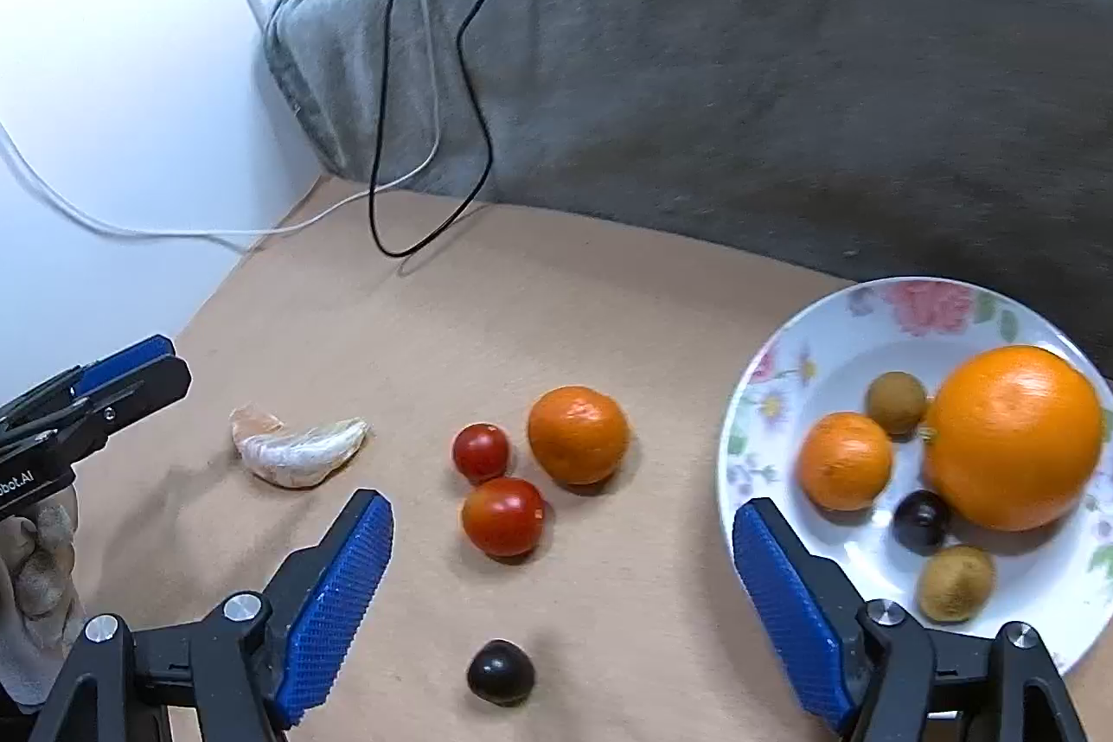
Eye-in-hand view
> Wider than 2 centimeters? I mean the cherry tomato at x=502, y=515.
yes
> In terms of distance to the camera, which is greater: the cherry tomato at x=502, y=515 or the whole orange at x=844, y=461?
The cherry tomato is the more distant one.
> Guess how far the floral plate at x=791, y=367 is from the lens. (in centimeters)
Somewhere near 20.0 centimeters.
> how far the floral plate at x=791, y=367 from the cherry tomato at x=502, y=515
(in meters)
It comes to 0.128 meters.
